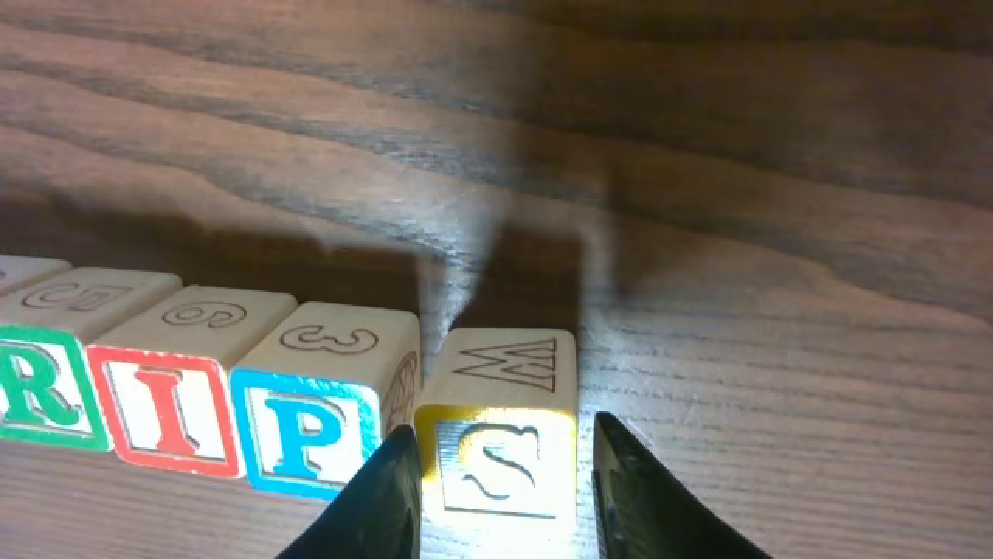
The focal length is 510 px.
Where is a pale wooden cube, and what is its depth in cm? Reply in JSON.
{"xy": [163, 357], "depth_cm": 9.6}
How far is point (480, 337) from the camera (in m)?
0.113
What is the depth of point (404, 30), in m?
0.096
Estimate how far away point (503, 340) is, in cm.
11.1
